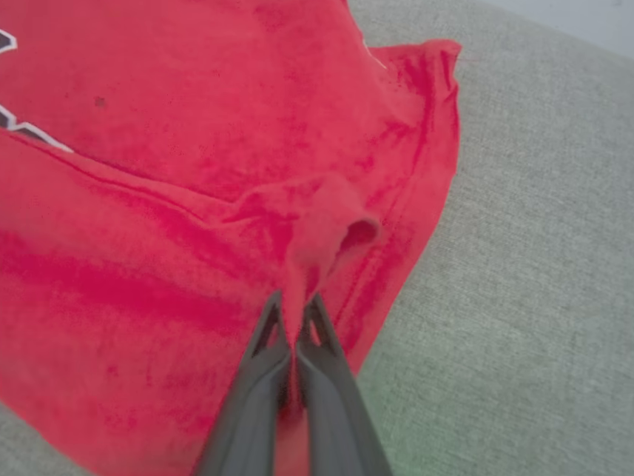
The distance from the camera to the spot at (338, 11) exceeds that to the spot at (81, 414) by 6 centimeters.
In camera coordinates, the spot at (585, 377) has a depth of 15 centimeters.
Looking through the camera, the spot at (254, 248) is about 13 centimeters away.
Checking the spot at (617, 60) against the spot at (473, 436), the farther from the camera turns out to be the spot at (617, 60).
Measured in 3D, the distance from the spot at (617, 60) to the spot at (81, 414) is 34 centimeters.
